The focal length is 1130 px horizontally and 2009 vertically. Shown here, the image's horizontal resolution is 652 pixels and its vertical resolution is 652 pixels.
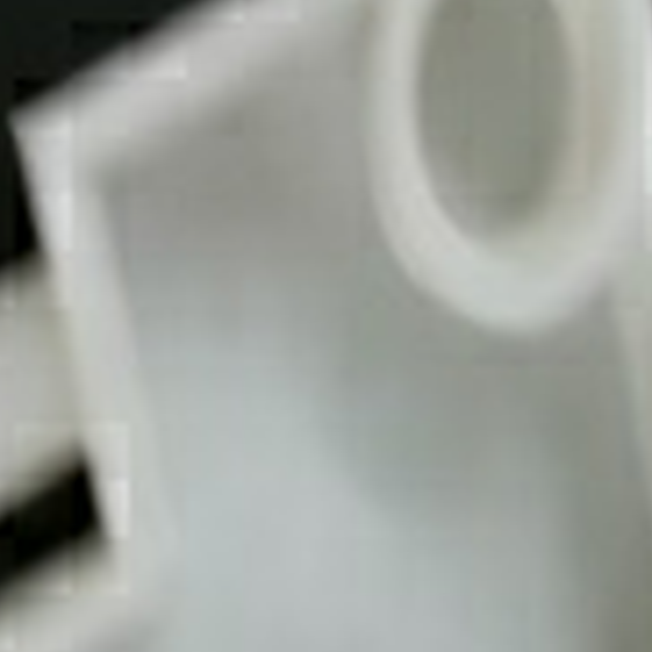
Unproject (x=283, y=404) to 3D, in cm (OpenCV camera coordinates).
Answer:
(-0.6, 0.6, 15.8)

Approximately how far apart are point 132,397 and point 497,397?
52mm

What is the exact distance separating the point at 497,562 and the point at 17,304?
2.69 inches

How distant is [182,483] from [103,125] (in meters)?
0.031

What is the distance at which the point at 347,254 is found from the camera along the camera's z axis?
158 mm

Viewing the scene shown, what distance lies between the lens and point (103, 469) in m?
0.130

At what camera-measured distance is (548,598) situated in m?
0.160

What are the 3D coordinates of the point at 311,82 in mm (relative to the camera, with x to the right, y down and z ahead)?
(-2, -19, 157)

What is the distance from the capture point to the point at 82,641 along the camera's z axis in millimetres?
132

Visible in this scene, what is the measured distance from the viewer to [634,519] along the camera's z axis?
0.526 ft

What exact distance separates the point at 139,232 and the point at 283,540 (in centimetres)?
3.1

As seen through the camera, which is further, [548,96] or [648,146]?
[548,96]

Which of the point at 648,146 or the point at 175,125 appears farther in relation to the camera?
the point at 175,125

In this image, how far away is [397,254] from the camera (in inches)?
6.22

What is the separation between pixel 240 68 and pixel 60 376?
0.034 m

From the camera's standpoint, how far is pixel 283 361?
0.158 m

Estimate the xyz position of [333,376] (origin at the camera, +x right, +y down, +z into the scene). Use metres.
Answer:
(0.001, 0.004, 0.158)

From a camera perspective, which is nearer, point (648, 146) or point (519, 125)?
point (648, 146)

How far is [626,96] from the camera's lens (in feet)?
0.440

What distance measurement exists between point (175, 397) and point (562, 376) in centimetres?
5.4

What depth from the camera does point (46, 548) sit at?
15.9 centimetres
